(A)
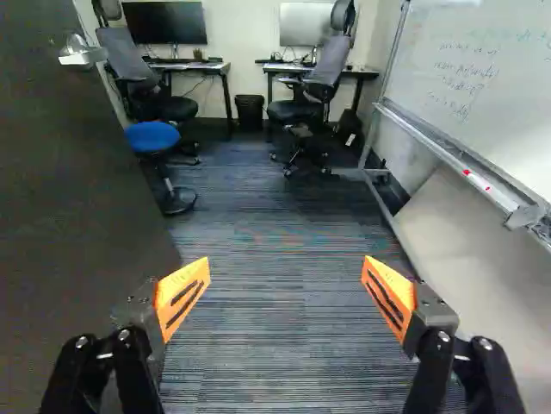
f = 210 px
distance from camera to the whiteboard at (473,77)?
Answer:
The whiteboard at (473,77) sits 78.5 cm from the camera.
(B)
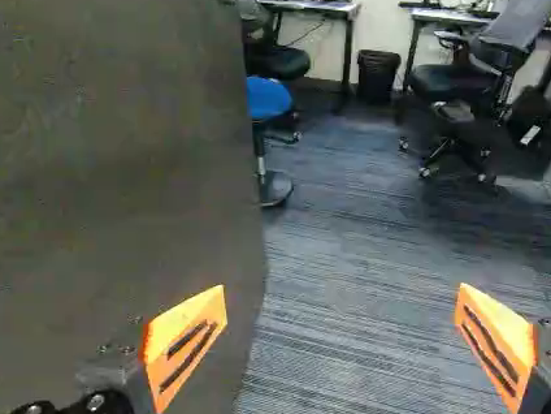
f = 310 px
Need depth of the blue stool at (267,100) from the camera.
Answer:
In this image, the depth of the blue stool at (267,100) is roughly 135.3 cm.
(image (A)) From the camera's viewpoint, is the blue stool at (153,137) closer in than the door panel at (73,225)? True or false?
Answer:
False.
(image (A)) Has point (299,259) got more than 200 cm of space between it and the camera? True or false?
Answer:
False.
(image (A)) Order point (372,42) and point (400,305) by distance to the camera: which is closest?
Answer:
Between point (400,305) and point (372,42), the nearer to the camera turns out to be point (400,305).
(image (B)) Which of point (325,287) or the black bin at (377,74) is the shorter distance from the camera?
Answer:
Measured from the camera, the closer of point (325,287) and the black bin at (377,74) is point (325,287).
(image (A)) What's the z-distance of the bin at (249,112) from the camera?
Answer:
Along the camera's viewing axis, the bin at (249,112) is 269.4 cm out.
